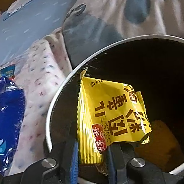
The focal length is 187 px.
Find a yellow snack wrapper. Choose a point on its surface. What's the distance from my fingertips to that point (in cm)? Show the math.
Where the fingertips would meet: at (91, 130), depth ≈ 12.9 cm
Yellow snack wrapper: at (110, 113), depth ≈ 10.5 cm
Ahead = object depth − fingertip depth = 10.5 − 12.9 = -2.4 cm
Right of the fingertips ≈ 1.1 cm
Down from the fingertips ≈ -1.6 cm
Straight-line distance = √(ahead² + right² + down²) = √((-2.4)² + 1.1² + (-1.6)²) = 3.1 cm
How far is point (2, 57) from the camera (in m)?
0.901
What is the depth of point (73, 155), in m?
0.084
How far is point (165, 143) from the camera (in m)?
0.234
